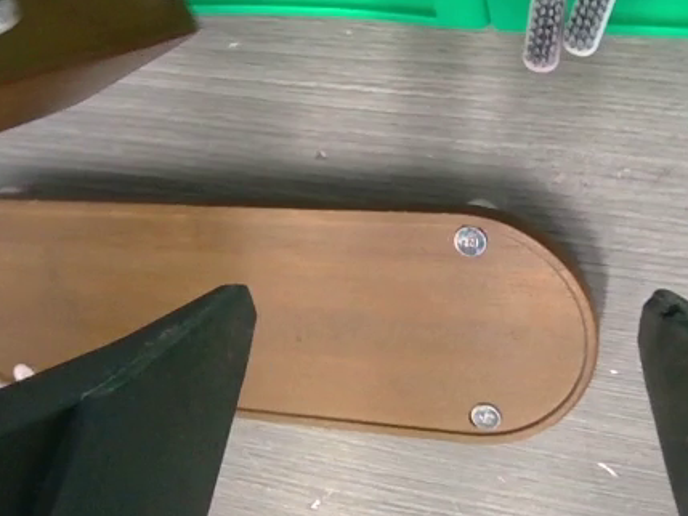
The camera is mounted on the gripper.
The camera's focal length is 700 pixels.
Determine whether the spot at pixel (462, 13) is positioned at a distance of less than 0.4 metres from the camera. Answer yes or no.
Yes.
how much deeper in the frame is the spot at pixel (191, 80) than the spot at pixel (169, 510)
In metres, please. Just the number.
0.175
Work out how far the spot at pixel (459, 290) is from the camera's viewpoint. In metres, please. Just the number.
0.254
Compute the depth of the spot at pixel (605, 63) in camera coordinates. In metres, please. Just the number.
0.226
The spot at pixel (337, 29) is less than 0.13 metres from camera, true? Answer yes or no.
No.
